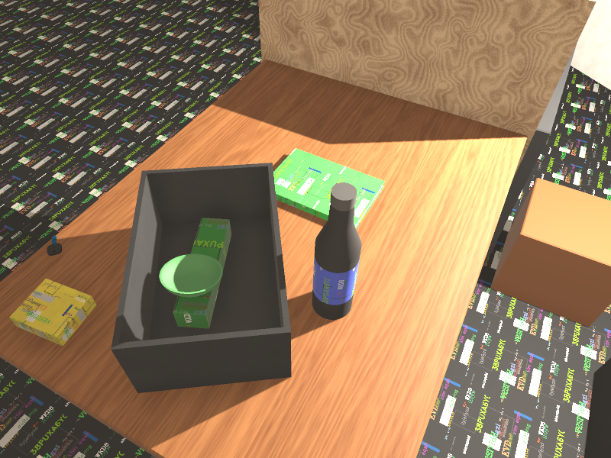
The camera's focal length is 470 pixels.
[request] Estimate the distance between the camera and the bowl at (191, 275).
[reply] Approx. 67.5 cm.
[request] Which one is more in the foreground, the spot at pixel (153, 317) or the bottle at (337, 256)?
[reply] The bottle at (337, 256).
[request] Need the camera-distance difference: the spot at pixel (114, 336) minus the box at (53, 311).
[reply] Approx. -12.7 cm.
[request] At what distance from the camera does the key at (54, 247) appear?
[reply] Approx. 75.9 cm.
